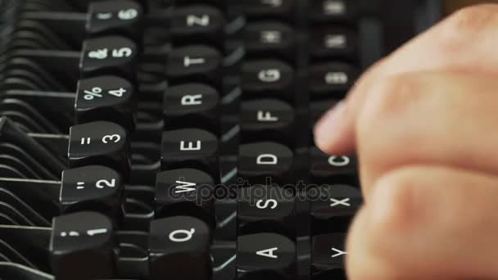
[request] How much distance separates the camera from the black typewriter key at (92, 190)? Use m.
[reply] Somewhere near 0.294 m.
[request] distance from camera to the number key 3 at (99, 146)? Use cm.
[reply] Maybe 30.4 cm.
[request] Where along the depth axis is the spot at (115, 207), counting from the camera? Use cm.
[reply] I'd estimate 29.4 cm.
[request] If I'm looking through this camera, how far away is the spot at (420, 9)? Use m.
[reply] It's 0.387 m away.
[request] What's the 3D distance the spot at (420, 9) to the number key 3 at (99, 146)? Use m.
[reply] Somewhere around 0.126 m.
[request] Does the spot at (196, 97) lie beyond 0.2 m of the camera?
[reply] Yes
